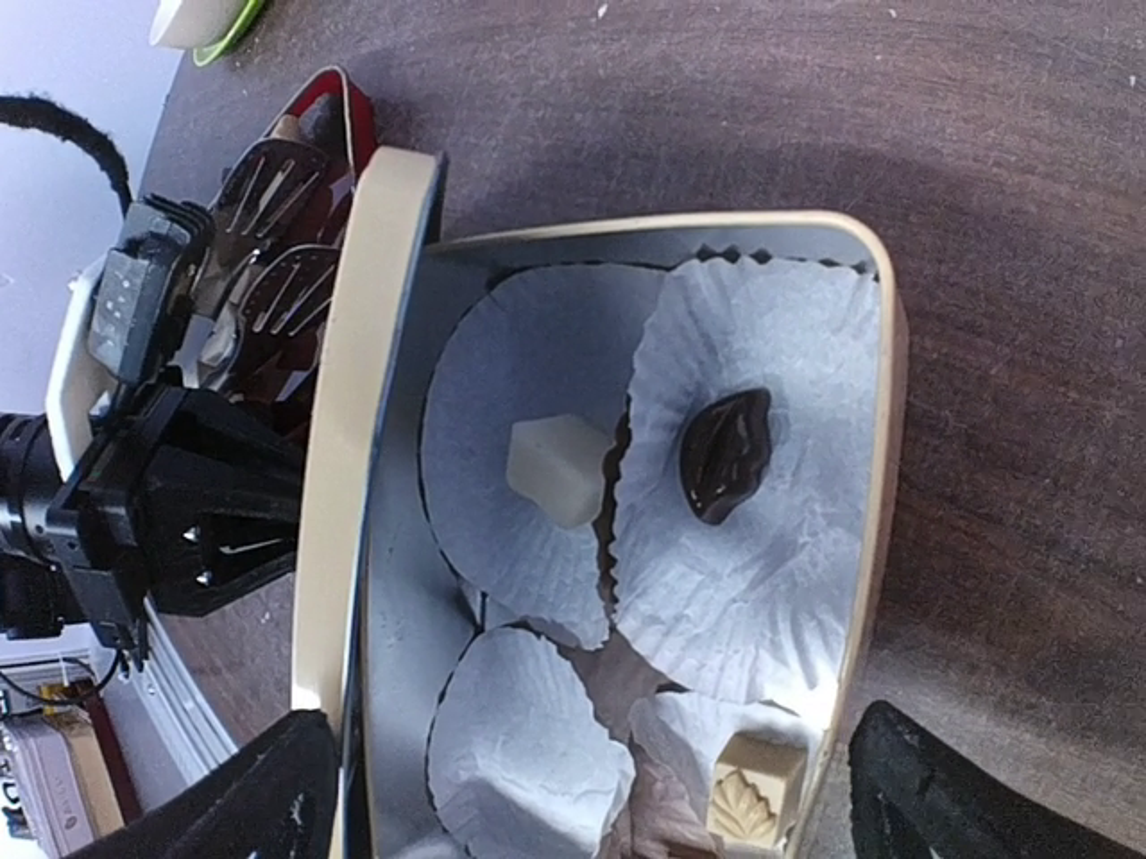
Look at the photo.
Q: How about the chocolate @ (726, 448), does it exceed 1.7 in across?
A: No
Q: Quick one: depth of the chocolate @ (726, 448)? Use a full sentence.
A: Relative to the camera, the chocolate @ (726, 448) sits at a depth of 5.0 in.
